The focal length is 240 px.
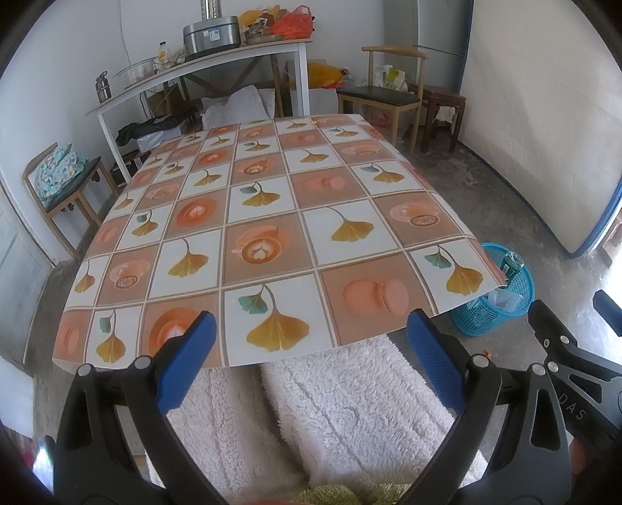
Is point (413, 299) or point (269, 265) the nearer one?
point (413, 299)

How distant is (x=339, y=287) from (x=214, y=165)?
371 millimetres

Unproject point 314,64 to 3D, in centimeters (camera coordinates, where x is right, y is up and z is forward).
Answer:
(1.3, 169.0, 173.5)

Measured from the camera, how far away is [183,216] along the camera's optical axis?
0.325m

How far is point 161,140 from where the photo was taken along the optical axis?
108.6 cm

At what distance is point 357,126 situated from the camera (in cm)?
52.7

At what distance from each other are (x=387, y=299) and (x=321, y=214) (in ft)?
0.465

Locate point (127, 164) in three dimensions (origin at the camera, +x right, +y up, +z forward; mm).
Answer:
(-1460, 661, 1381)

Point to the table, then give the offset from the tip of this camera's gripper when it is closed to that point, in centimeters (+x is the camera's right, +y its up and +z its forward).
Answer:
(272, 218), offset (-5.1, 7.3, 17.4)

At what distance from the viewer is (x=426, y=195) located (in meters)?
0.321

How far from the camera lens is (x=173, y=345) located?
0.075 metres

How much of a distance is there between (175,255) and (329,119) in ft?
1.664

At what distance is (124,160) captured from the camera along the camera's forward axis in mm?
1391

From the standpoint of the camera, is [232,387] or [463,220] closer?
[232,387]

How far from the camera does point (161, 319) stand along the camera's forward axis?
207 millimetres

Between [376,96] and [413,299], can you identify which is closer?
[413,299]

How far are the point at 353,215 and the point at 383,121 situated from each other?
1520mm

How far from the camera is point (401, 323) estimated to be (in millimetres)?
196
